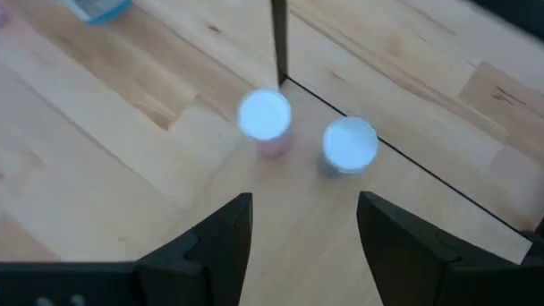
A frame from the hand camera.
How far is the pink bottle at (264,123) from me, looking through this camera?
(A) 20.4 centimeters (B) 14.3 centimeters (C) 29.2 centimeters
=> (B)
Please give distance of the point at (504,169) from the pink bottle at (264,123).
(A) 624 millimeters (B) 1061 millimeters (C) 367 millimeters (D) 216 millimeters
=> (D)
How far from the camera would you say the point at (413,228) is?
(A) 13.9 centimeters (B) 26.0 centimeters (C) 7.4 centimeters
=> (C)
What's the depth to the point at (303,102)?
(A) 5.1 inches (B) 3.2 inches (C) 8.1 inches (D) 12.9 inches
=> (C)
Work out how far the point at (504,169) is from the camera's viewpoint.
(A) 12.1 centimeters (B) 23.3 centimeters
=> (B)
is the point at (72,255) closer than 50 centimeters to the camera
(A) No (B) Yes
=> (B)
